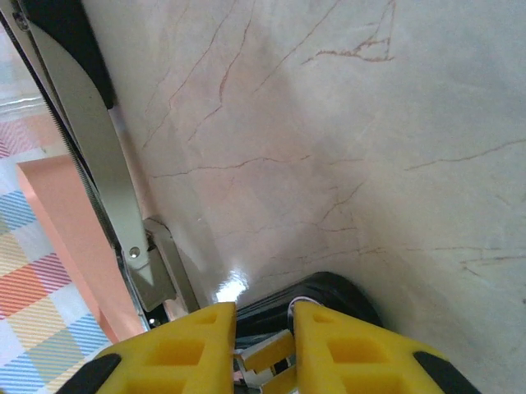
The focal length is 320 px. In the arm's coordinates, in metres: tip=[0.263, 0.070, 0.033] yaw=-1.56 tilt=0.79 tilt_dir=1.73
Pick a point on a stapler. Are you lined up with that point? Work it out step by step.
Stapler: pixel (107, 176)
Where the gripper would land if lowered vertically: (307, 281)
Offset right in the image ≈ -0.127 m
Offset up in the image ≈ -0.003 m
Image right, in the arm's axes = (cos(yaw), sin(yaw)) = (cos(-1.56), sin(-1.56)) = (0.011, -1.000)
Image up, in the arm's axes = (-sin(yaw), cos(yaw)) = (1.000, 0.011)
Move = offset right * image right + offset up * image up = -0.127 * (0.011, -1.000) + (-0.003) * (1.000, 0.011) = (-0.004, 0.127) m
Target = tip + move = (0.263, 0.070) + (-0.004, 0.127) = (0.259, 0.197) m
Distance to move = sqrt((-0.004)^2 + 0.127^2) = 0.127 m
Lined up (within 0.02 m)? 0.127 >= 0.02, so no
